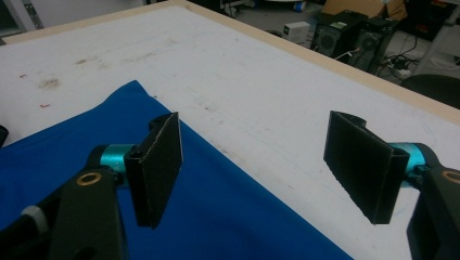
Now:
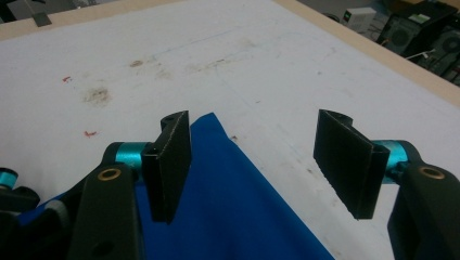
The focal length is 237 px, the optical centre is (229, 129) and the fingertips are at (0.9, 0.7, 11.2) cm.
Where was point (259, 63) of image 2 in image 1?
[179, 53]
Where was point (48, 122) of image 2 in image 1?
[9, 103]
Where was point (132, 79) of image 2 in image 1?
[78, 71]
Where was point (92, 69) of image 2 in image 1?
[44, 68]
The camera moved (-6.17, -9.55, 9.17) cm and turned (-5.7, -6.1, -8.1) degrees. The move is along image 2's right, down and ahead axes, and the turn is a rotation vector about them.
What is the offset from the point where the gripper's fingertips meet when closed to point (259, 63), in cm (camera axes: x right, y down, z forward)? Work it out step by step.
Same point in image 1: (179, 53)
Lens distortion: small
Corrected for the turn = (179, 53) rotated by (5.7, 6.1, 8.1) degrees = (216, 23)
Shift in x = 216 − 259 = -43 px
Pixels from centre = 216 − 229 = -13 px
Depth = (focal length × move right − pixels from centre × move ahead) ÷ shift = (237 × (-6.17) − (-13) × 9.17) ÷ (-43) = (-1462.29 − (-119.21)) ÷ (-43) = -1343.08 ÷ (-43) = 31.2 cm
Right of the camera = (x − centre x) × depth ÷ focal length = (259 − 229) × 31.2 ÷ 237 = 3.9 cm
Down from the camera = (y − centre y) × depth ÷ focal length = (63 − 129) × 31.2 ÷ 237 = -8.7 cm
From the fingertips = (right, down, depth) − fingertips = (3.9, -8.7, 31.2) − (0.9, 0.7, 11.2) = (3.0, -9.4, 20.0) cm
Is that point where the fingertips would close? no
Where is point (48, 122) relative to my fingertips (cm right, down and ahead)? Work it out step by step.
Same point in image 1: (9, 103)
Lens distortion: small
Corrected for the turn = (9, 103) rotated by (5.7, 6.1, 8.1) degrees = (55, 55)
Shift in y = 55 − 122 = -67 px
Pixels from centre = 55 − 129 = -74 px
Depth = (focal length × move down − pixels from centre × move ahead) ÷ shift = (237 × (-9.55) − (-74) × 9.17) ÷ (-67) = (-2263.35 − (-678.58)) ÷ (-67) = -1584.77 ÷ (-67) = 23.7 cm
Right of the camera ≈ -18.4 cm
Down from the camera ≈ -0.7 cm
From the fingertips = (right, down, depth) − fingertips = (-18.4, -0.7, 23.7) − (0.9, 0.7, 11.2) = (-19.3, -1.4, 12.5) cm
Is that point where the fingertips would close? no
